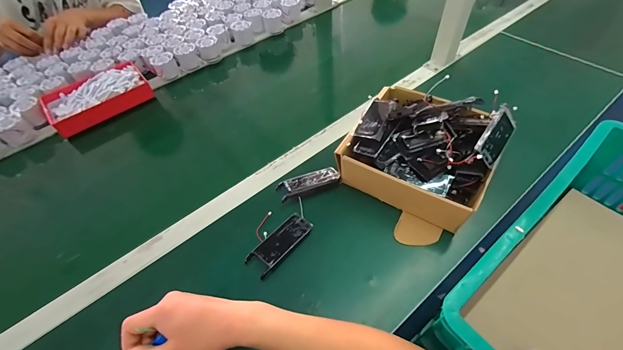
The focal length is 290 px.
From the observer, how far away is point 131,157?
2.662 ft

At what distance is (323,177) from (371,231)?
0.123 meters

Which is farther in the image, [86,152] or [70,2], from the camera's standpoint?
[70,2]

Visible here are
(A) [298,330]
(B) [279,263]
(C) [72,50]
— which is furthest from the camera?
(C) [72,50]

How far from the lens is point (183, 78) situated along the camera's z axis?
77.3 cm

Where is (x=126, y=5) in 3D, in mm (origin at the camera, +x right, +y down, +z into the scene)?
(-671, -613, 1064)

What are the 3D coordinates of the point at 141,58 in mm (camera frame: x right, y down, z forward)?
(-436, -300, 754)

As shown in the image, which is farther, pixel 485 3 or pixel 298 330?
pixel 485 3

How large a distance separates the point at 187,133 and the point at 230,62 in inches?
9.85

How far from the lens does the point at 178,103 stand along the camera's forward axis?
0.805 metres

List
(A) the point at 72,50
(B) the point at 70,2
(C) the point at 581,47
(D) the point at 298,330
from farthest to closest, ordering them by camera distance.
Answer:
(C) the point at 581,47, (B) the point at 70,2, (A) the point at 72,50, (D) the point at 298,330

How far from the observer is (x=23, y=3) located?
987 mm

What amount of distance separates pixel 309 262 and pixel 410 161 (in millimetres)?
215

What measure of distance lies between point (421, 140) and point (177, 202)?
0.906 meters

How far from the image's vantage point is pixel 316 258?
44.4cm

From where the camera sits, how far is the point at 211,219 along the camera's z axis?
0.494 meters

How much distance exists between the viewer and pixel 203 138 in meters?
0.954

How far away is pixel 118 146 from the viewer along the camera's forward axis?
2.448 feet

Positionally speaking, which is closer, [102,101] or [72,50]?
[102,101]

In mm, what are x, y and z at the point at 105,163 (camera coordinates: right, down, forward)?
(-541, -29, 772)

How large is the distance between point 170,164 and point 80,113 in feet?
1.030

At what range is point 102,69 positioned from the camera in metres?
0.744

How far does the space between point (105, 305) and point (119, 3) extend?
108.2 centimetres
